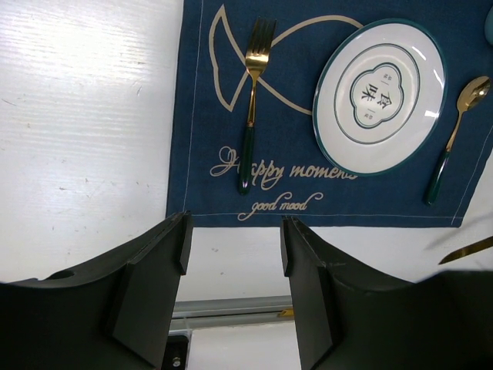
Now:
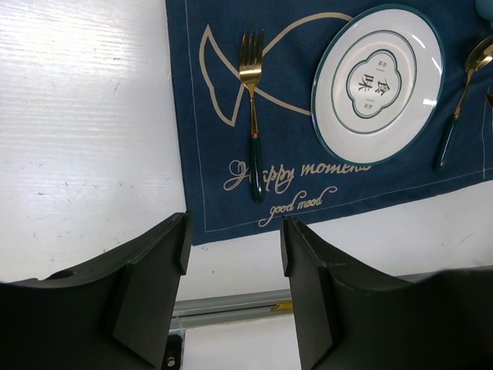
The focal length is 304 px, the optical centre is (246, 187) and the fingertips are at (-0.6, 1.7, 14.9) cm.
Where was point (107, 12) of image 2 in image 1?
[134, 20]
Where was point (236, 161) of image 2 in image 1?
[227, 148]
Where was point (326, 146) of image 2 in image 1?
[322, 147]
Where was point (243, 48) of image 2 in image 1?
[253, 34]
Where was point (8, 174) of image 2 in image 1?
[33, 168]
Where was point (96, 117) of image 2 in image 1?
[118, 117]
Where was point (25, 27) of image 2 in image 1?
[59, 31]
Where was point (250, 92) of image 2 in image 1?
[253, 81]
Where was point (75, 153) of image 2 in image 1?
[97, 150]
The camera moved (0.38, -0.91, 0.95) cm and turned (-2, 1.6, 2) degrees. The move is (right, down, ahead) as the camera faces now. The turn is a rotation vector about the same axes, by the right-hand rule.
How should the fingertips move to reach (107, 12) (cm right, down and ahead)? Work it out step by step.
Same point in image 1: (134, 20)
Lens distortion: small
Corrected for the turn = (134, 20) rotated by (2, -1.6, -2) degrees = (116, 8)
Disparity in x = 116 − 107 = 9 px, too small to triangulate
Depth by eye ≈ 25.9 cm
Right of the camera ≈ -12.0 cm
Down from the camera ≈ -15.1 cm
Offset = (right, down, depth) − fingertips = (-12.0, -15.1, 25.9) − (-0.6, 1.7, 14.9) = (-11.4, -16.8, 11.0) cm
Is that point where the fingertips would close? no
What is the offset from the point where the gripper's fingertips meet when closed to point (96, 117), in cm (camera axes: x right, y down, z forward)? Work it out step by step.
Same point in image 1: (118, 117)
Lens distortion: small
Corrected for the turn = (118, 117) rotated by (2, -1.6, -2) degrees = (104, 110)
Disparity in x = 104 − 96 = 8 px, too small to triangulate
Depth by eye ≈ 29.0 cm
Right of the camera ≈ -14.5 cm
Down from the camera ≈ -6.8 cm
Offset = (right, down, depth) − fingertips = (-14.5, -6.8, 29.0) − (-0.6, 1.7, 14.9) = (-13.9, -8.5, 14.1) cm
Is that point where the fingertips would close? no
